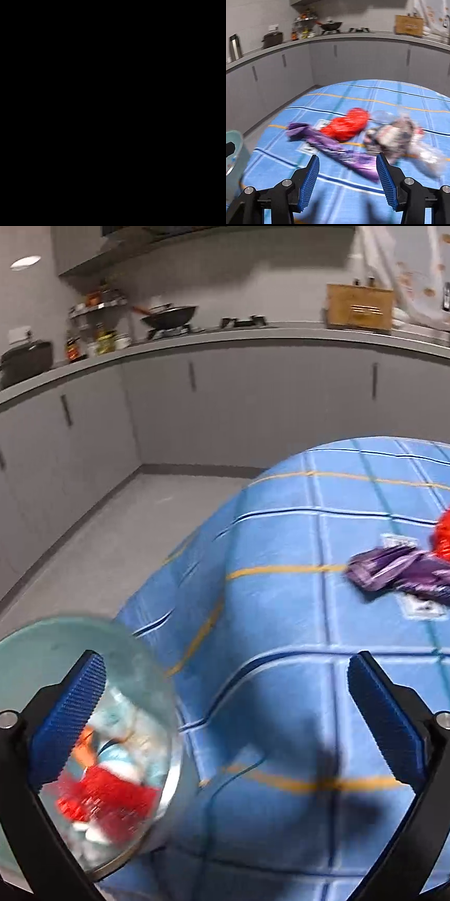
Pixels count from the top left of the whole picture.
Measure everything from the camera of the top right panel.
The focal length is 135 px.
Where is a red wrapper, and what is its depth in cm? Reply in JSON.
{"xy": [348, 125], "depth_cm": 24.5}
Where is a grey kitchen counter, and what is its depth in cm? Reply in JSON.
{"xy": [359, 36], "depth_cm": 119.5}
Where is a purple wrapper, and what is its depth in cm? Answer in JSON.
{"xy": [335, 150], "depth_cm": 20.8}
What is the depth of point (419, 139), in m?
0.195
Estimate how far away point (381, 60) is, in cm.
125.6
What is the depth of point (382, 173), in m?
0.097
